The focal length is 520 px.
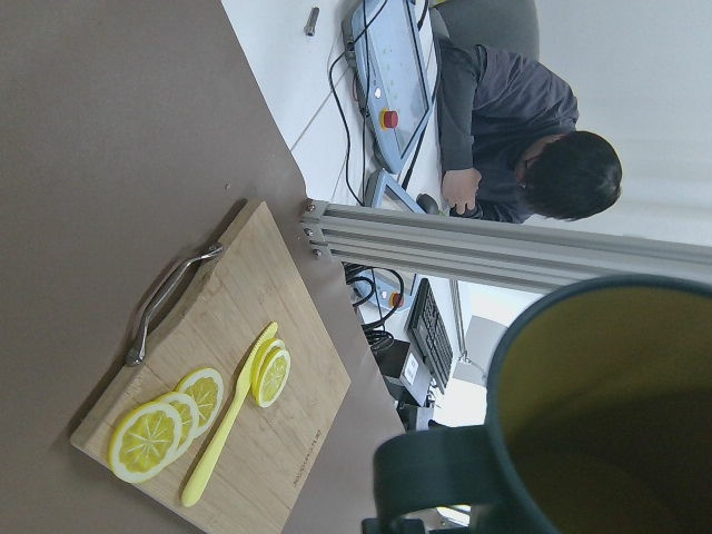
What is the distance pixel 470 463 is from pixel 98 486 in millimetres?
347

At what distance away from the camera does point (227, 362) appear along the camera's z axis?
1.473 feet

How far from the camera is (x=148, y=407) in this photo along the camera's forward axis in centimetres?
36.3

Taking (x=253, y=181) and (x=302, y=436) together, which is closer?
(x=253, y=181)

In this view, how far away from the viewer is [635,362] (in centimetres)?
15.1

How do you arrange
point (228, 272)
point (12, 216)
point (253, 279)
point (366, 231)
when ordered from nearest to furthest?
point (12, 216) < point (228, 272) < point (253, 279) < point (366, 231)

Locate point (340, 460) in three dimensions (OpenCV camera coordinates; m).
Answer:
(-0.022, 0.273, 0.743)

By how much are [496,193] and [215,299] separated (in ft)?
3.99

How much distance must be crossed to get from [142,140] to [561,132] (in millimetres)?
1217

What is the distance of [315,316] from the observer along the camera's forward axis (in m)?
0.58

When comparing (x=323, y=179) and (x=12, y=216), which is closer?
(x=12, y=216)

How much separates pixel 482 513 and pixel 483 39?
151.6 cm

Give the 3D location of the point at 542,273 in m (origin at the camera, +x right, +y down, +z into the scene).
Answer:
(0.165, 0.003, 0.460)

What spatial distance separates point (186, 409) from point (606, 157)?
113.8cm

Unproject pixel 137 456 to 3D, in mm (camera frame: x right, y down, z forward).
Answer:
(-154, 131, 363)

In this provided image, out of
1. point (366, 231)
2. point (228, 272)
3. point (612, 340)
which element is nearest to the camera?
point (612, 340)

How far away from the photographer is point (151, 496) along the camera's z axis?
399 mm

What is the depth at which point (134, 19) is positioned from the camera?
33.6cm

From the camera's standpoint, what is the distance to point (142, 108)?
352 mm

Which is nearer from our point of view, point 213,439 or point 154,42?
point 154,42

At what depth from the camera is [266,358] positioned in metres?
0.49

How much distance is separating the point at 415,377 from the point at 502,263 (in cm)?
71.2

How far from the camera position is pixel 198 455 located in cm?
43.2
